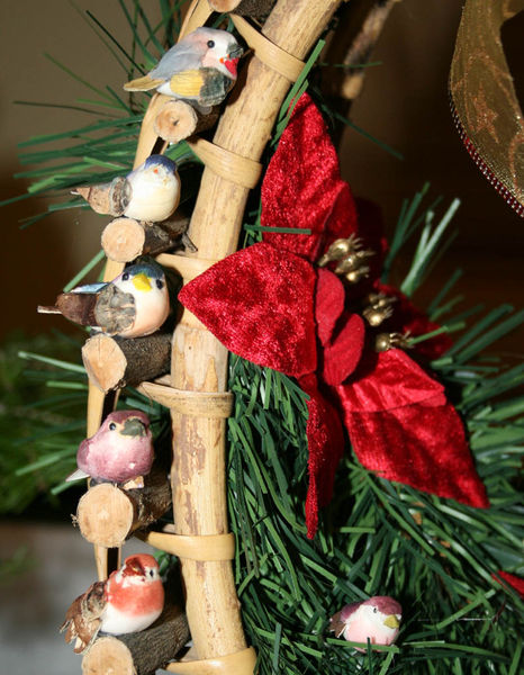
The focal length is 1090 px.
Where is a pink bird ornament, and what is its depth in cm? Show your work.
Pixel: (117, 603)
Edge pixels: (65, 639), (159, 574)
Apparent span = sqrt((159 - 65)^2 + (639 - 574)^2) = 114 px
Physical span ≈ 4.5 cm
Depth = focal length * physical span / apparent span = 1090 * 4.5 / 114 = 43.0 cm
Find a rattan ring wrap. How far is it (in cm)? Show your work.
Pixel: (193, 546)
Edge pixels: (136, 534), (234, 549)
Apparent span = sqrt((234 - 136)^2 + (549 - 534)^2) = 99 px
Physical span ≈ 4.0 cm
Depth = focal length * physical span / apparent span = 1090 * 4.0 / 99 = 44.0 cm
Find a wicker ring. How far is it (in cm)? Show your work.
Pixel: (190, 401)
Edge pixels: (137, 388), (232, 408)
Apparent span = sqrt((232 - 137)^2 + (408 - 388)^2) = 97 px
Physical span ≈ 3.8 cm
Depth = focal length * physical span / apparent span = 1090 * 3.8 / 97 = 42.7 cm
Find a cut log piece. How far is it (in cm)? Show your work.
Pixel: (122, 509)
Edge pixels: (80, 529), (169, 487)
Apparent span = sqrt((169 - 80)^2 + (529 - 487)^2) = 98 px
Physical span ≈ 3.8 cm
Depth = focal length * physical span / apparent span = 1090 * 3.8 / 98 = 42.3 cm
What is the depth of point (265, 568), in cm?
45.4
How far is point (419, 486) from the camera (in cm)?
50.1
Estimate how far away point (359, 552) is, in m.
0.497
